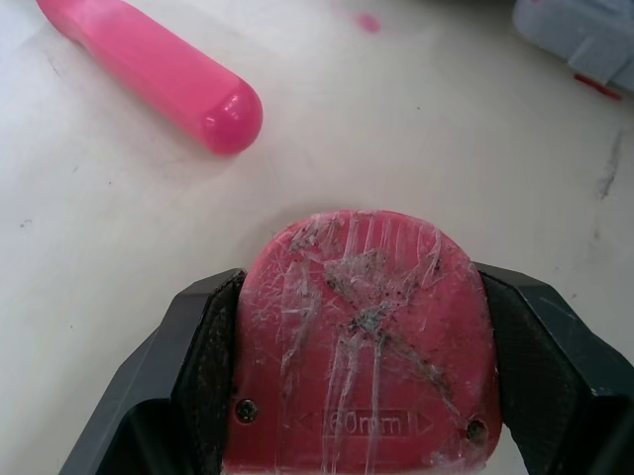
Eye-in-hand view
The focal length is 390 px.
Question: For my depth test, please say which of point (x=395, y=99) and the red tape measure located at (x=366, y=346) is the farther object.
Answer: point (x=395, y=99)

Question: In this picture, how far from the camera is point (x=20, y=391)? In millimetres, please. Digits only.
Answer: 93

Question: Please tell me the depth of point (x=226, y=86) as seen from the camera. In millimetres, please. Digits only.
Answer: 105

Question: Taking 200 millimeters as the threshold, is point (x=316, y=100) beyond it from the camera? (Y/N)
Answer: N

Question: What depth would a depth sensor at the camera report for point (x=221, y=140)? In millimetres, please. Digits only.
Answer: 107

